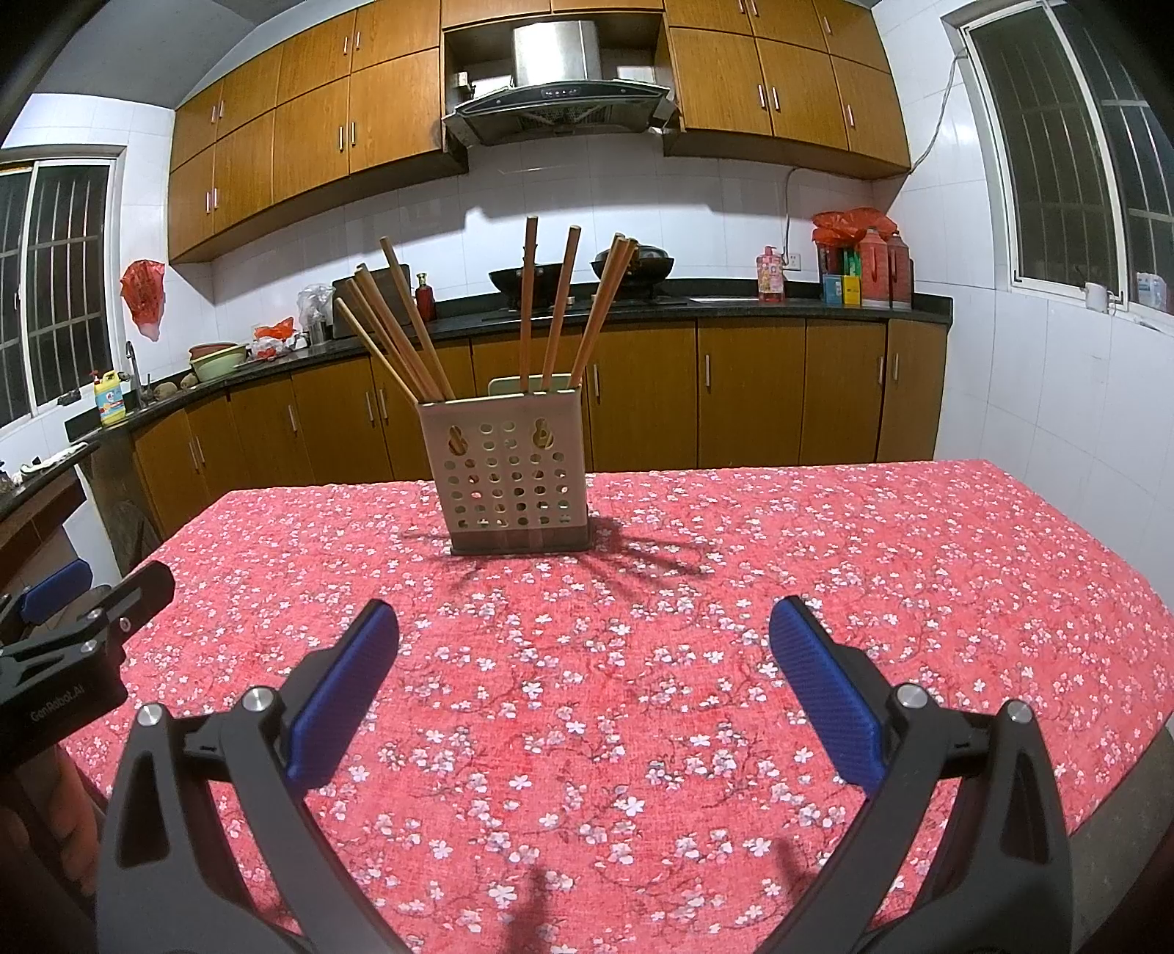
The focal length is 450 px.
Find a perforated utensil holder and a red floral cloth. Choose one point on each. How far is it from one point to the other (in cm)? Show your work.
Perforated utensil holder: at (507, 455), depth ≈ 35.6 cm
Red floral cloth: at (585, 759), depth ≈ 20.2 cm
Gap in the image plane ≈ 17.6 cm
Depth gap = 35.6 − 20.2 = 15.4 cm
Distance = √(gap in the image plane² + depth gap²) = √(17.6² + 15.4²) = 23.4 cm
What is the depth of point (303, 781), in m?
0.05
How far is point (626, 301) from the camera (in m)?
1.56
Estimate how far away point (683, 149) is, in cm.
153.7
